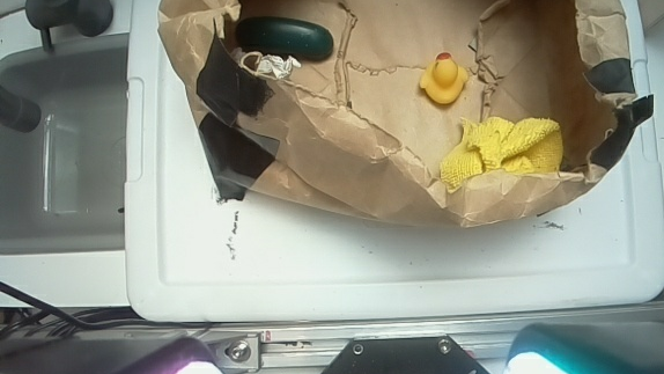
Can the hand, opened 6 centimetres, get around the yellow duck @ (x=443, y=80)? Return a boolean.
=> True
